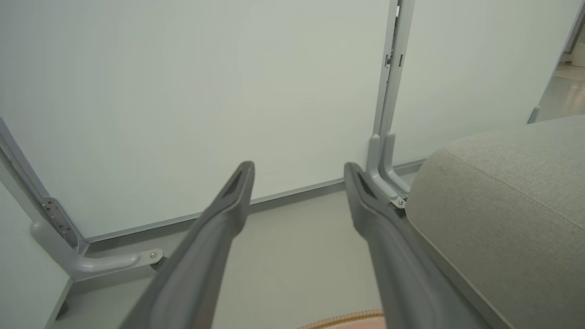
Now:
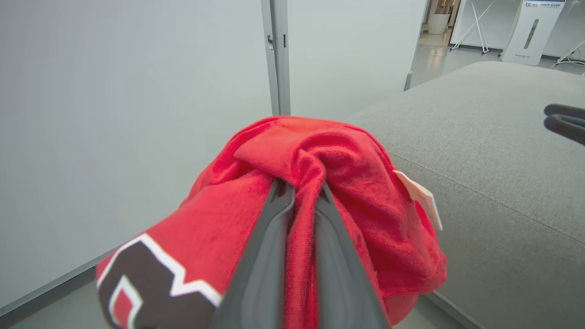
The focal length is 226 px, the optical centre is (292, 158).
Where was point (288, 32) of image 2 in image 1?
[406, 53]
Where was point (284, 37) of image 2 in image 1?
[400, 57]
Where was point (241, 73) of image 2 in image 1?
[355, 85]
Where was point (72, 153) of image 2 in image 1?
[223, 127]
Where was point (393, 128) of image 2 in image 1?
[506, 157]
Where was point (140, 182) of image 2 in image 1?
[258, 159]
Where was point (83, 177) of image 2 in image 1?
[224, 146]
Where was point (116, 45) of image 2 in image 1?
[270, 53]
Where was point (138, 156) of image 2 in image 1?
[262, 139]
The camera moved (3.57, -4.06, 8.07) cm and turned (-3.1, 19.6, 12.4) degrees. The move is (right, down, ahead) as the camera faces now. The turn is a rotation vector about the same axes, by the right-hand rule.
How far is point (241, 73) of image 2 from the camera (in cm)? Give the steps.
In image 1: (355, 85)
Lens distortion: small
Corrected for the turn = (355, 85) rotated by (3.1, -19.6, -12.4) degrees = (259, 70)
Shift in x = 259 - 241 = 18 px
Pixels from centre = 259 - 292 = -33 px
Depth = (focal length * move right - pixels from centre * move ahead) / shift = (226 * 3.57 - (-33) * 8.07) / 18 = (806.82 - (-266.31)) / 18 = 1073.13 / 18 = 59.6 cm
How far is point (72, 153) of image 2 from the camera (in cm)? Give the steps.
In image 1: (223, 127)
Lens distortion: too large to triangulate
Depth by eye: about 41.5 cm
